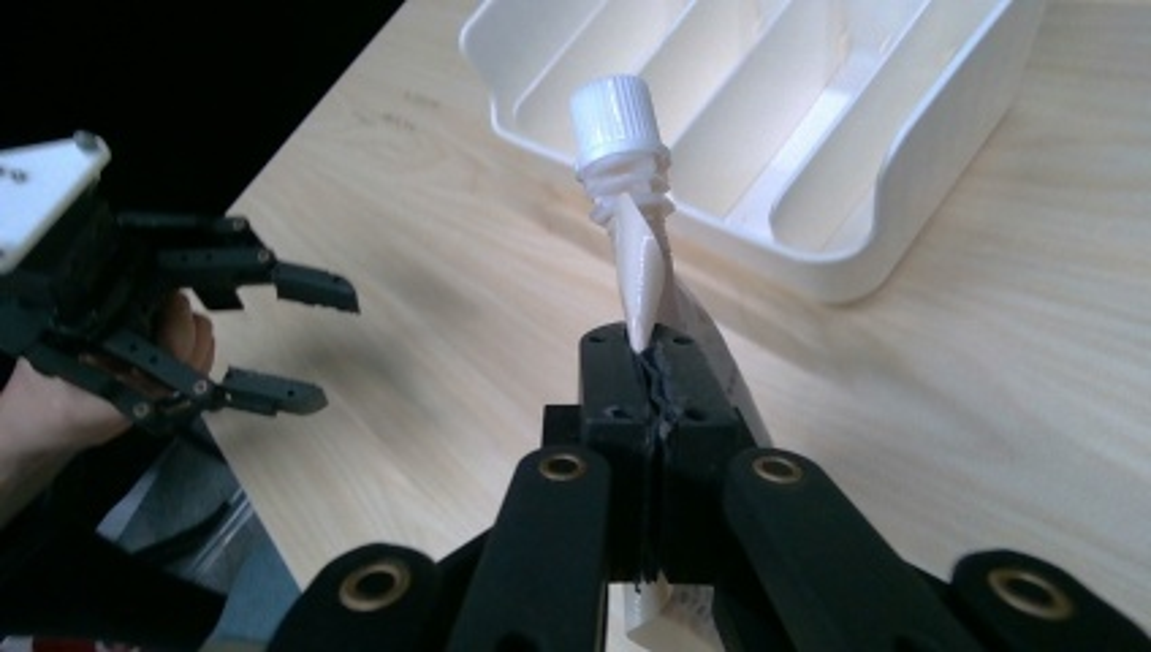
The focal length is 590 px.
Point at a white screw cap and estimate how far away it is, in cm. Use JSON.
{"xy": [612, 115], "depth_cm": 10.0}
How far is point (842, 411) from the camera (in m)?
0.229
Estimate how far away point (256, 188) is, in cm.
53.4
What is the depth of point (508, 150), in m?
0.393
